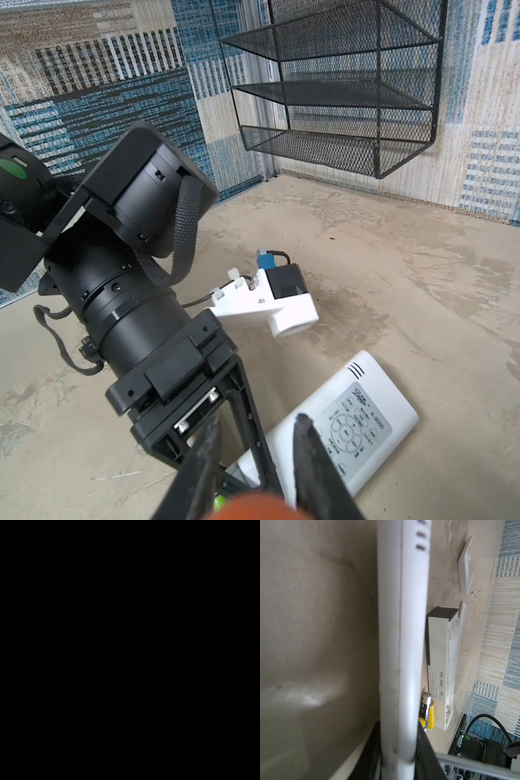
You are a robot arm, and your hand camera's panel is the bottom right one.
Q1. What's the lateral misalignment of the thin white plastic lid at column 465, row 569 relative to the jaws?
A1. It comes to 89 millimeters right.

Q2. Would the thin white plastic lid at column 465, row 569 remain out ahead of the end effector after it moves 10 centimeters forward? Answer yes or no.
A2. yes

